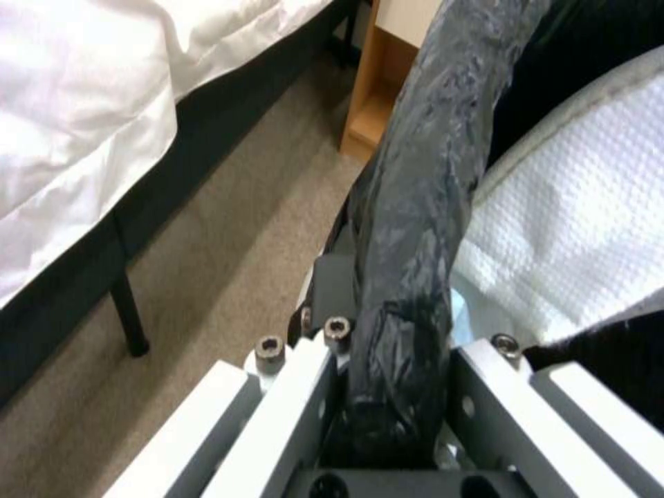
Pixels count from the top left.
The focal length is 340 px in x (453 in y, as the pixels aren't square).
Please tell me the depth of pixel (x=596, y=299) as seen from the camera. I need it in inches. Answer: 6.1 inches.
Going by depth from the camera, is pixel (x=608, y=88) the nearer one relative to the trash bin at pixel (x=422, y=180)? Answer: No.
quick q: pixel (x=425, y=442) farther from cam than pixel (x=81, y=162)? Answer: No.
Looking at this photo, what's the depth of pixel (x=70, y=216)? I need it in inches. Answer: 9.0 inches.
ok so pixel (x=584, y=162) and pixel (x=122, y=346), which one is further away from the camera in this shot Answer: Pixel (x=122, y=346).
